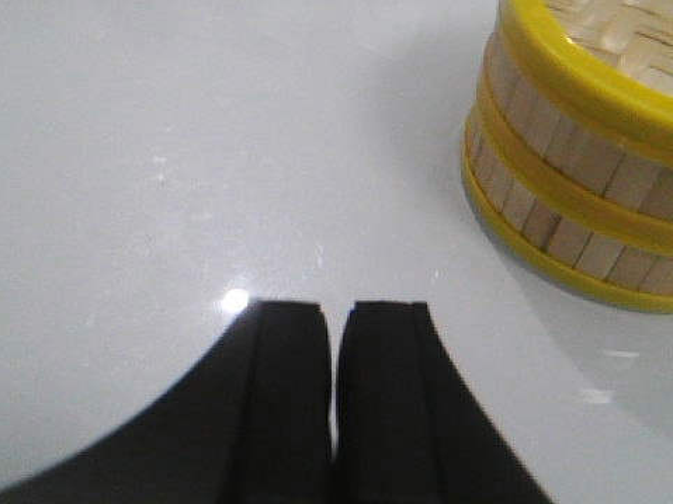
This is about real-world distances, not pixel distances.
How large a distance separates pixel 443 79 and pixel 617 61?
21.1cm

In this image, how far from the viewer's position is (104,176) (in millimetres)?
448

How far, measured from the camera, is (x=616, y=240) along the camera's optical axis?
14.62 inches

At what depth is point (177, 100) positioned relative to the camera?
0.49 metres

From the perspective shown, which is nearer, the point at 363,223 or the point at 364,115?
the point at 363,223

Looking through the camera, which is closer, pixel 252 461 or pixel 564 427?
pixel 252 461

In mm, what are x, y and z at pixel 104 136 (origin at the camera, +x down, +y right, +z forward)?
(-79, -159, 469)

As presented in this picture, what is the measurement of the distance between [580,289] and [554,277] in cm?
1.6

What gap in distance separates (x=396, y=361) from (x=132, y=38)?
0.50 meters

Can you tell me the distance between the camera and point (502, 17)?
1.223ft

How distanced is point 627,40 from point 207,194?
0.26 meters

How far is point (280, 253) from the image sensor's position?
16.56 inches

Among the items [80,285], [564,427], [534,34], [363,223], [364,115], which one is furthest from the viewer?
[364,115]

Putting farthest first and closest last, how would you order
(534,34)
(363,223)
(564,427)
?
(363,223) > (564,427) > (534,34)

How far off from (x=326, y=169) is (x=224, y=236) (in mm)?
87

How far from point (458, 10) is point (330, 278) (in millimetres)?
297

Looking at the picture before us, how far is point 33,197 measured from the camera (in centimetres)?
43.6

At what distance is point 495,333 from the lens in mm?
396

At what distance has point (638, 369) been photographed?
0.39m

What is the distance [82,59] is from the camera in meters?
0.52

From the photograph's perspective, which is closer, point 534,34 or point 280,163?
point 534,34

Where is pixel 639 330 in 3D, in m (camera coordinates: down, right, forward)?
(0.044, 0.173, 0.402)

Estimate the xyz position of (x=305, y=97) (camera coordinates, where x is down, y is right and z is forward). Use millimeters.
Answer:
(-115, -23, 505)
